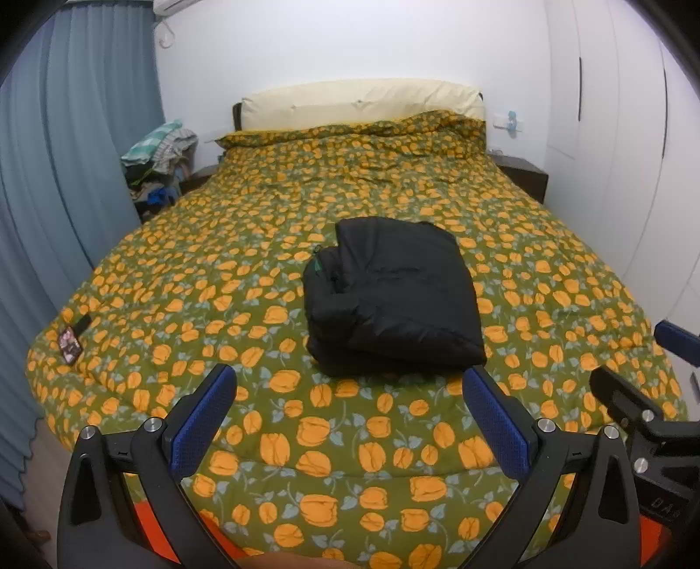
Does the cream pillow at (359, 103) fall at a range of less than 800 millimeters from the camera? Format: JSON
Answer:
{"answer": false}
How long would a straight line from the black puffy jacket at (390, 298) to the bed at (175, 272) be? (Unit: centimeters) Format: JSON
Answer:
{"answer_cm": 63.3}
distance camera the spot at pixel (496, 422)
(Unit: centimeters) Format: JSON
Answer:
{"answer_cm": 7.8}
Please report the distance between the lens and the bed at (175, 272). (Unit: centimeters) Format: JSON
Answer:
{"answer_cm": 66.3}
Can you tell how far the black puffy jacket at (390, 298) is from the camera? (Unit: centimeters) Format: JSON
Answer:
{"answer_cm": 36.3}
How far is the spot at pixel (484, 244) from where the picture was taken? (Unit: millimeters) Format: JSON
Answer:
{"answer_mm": 655}
